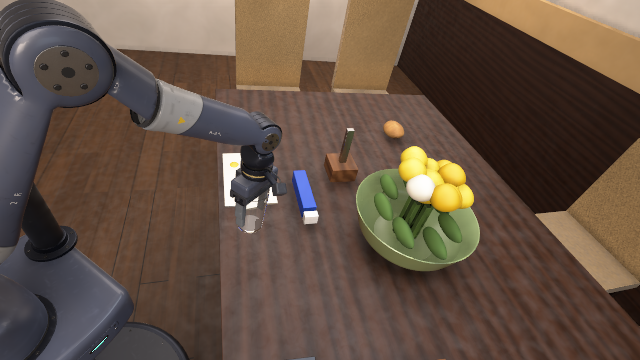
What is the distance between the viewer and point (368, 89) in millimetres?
2480

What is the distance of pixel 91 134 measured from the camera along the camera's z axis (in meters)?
2.310

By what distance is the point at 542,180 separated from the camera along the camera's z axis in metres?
2.387

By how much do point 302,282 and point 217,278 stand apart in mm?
943

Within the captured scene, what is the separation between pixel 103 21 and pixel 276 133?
3555 millimetres

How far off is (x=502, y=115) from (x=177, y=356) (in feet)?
9.257

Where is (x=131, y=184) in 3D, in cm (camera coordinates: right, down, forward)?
(-119.0, 2.8, 202.8)

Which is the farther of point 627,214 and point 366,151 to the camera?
point 627,214

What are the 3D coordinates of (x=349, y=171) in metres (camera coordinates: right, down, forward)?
(0.109, -0.031, 1.182)

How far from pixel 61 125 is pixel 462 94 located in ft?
11.131

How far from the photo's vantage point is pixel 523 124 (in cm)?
251.5

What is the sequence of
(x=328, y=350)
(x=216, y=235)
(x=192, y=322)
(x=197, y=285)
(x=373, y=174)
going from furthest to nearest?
(x=216, y=235) > (x=197, y=285) > (x=192, y=322) > (x=373, y=174) > (x=328, y=350)

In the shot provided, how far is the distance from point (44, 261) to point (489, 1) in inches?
133.22

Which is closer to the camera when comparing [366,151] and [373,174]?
[373,174]

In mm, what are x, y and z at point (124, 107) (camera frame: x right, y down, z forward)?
(-1590, -590, 2612)

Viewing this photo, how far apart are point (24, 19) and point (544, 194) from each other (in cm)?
285.2

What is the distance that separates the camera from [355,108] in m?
1.649

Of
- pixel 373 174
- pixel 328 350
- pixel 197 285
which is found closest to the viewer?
pixel 328 350

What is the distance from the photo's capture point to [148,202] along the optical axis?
1945 millimetres

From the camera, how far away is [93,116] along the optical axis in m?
2.464

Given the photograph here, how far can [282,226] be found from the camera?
1.011 metres

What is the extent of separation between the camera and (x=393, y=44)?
2274 mm

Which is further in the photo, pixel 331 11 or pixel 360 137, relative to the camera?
pixel 331 11
